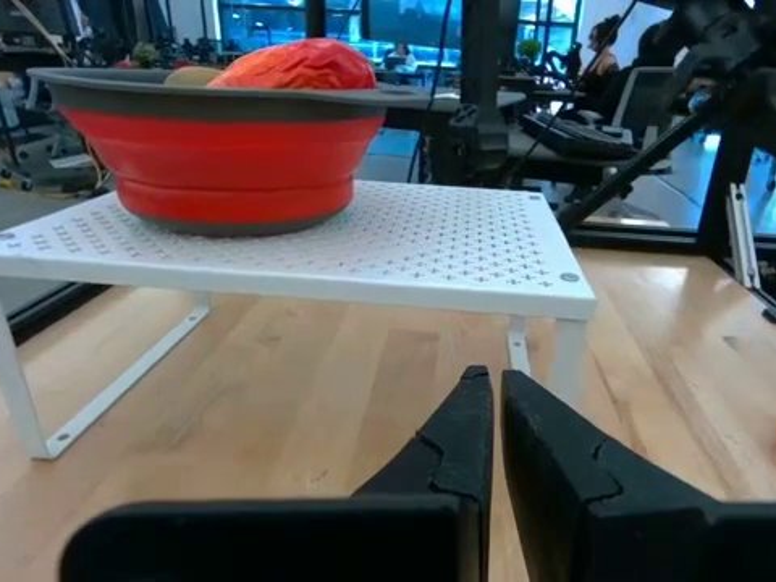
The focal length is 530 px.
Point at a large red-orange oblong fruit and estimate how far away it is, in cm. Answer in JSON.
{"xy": [316, 63], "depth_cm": 28.3}
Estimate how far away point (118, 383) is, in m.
0.392
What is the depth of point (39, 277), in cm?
26.4
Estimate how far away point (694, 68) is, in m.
0.405
